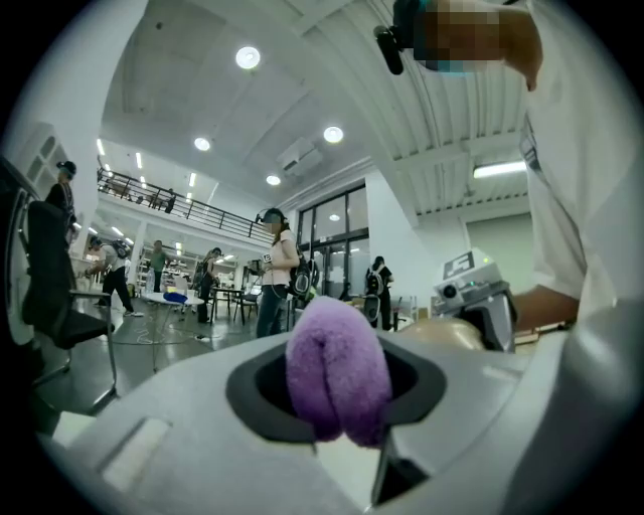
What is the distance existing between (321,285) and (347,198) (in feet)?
10.21

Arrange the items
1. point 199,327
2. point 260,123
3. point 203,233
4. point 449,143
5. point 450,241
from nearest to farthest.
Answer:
point 449,143, point 199,327, point 450,241, point 260,123, point 203,233

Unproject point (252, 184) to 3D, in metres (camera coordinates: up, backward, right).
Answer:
(2.775, -5.373, -3.084)

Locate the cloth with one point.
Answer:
(337, 367)

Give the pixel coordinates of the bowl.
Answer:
[443,335]

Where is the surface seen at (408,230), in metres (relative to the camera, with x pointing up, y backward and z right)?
(0.542, -3.338, 1.876)

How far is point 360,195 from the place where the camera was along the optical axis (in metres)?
4.74

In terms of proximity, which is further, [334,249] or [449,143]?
[334,249]

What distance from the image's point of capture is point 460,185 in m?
1.99

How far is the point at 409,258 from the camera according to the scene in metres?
3.23

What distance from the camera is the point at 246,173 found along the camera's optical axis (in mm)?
5070

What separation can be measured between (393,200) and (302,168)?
3189 mm

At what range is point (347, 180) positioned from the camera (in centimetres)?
464.5

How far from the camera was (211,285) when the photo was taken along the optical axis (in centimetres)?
260.8

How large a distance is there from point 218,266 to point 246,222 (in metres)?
3.05

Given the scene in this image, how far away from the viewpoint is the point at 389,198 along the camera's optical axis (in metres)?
3.74

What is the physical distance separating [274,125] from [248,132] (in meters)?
0.87

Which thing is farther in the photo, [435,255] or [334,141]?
[334,141]

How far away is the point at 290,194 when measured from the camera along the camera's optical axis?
6062mm
